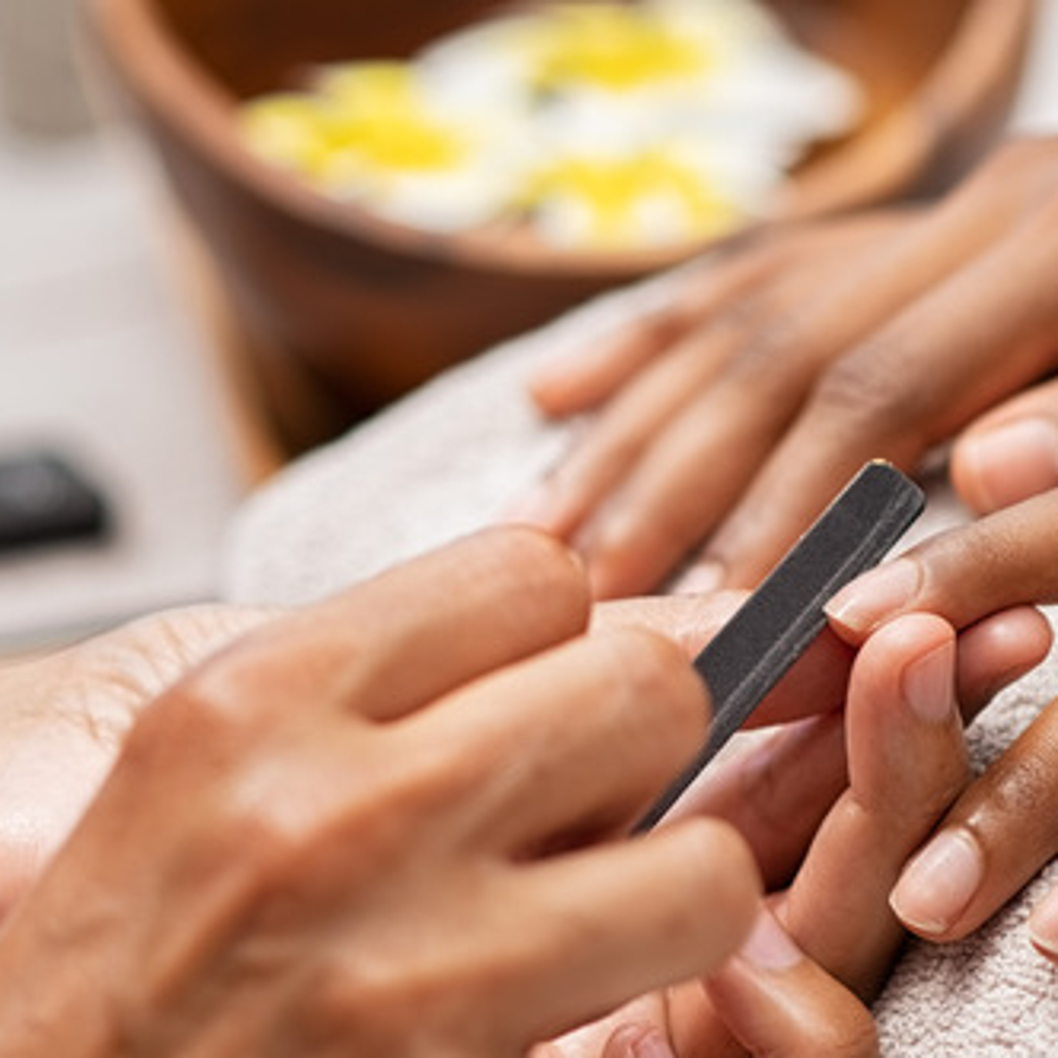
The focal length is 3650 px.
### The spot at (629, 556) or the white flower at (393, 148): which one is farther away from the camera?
That would be the white flower at (393, 148).

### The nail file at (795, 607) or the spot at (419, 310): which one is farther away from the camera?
That would be the spot at (419, 310).

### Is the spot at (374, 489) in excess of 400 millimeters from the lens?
yes

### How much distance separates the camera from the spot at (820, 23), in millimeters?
The camera is 932 millimeters from the spot at (820, 23).

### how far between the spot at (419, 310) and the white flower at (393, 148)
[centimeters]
About 8.0 centimeters.

